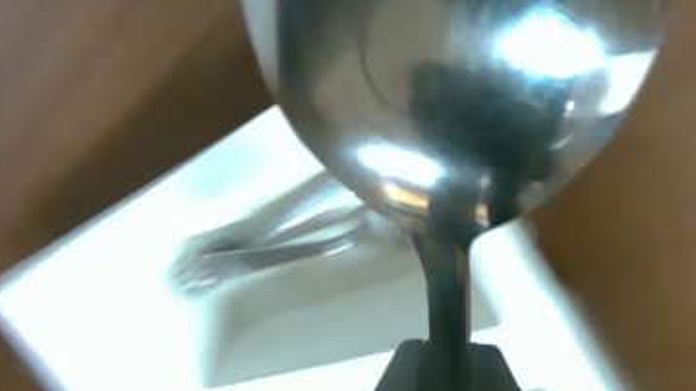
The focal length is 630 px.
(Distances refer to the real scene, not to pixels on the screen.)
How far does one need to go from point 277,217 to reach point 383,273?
0.066 metres

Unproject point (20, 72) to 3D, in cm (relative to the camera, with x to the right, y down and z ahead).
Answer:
(-20.2, -7.8, 42.0)

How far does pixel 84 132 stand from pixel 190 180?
14.0cm

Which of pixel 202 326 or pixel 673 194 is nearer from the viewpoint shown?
pixel 673 194

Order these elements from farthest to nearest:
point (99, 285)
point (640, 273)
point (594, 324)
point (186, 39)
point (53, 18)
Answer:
point (99, 285) > point (53, 18) > point (186, 39) > point (594, 324) > point (640, 273)

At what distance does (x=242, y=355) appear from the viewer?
376 millimetres

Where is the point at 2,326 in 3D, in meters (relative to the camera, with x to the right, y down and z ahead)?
(-0.306, 0.115, 0.628)

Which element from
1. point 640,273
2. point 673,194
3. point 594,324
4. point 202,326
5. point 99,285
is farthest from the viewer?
point 99,285

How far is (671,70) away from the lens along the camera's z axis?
19.9 cm

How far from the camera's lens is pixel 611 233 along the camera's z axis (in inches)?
9.50

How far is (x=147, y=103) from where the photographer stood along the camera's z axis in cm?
36.4

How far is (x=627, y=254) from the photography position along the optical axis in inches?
9.52

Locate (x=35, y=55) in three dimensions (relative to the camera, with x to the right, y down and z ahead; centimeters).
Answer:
(-18.5, -8.5, 40.2)

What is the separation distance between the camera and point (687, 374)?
25.2cm

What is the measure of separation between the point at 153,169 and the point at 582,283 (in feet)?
0.835

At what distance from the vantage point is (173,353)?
1.522 feet

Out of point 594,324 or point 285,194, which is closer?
point 594,324

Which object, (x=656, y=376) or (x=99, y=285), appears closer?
(x=656, y=376)

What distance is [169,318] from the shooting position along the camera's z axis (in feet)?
1.469

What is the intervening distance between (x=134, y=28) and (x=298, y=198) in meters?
0.124

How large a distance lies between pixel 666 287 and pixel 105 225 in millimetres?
279

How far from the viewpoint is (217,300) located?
1.342ft

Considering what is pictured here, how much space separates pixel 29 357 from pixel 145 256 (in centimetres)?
27.6
